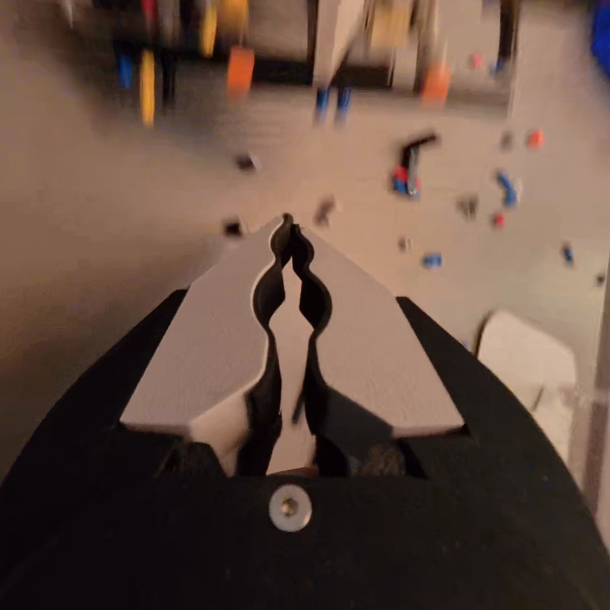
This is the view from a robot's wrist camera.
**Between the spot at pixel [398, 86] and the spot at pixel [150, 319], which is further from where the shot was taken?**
spot at pixel [398, 86]

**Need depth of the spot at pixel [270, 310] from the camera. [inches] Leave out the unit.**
4.3

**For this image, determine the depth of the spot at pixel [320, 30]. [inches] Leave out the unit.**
4.4

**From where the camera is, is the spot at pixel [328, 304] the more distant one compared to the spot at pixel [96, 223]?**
Nope.

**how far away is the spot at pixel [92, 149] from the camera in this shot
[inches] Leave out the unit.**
5.3

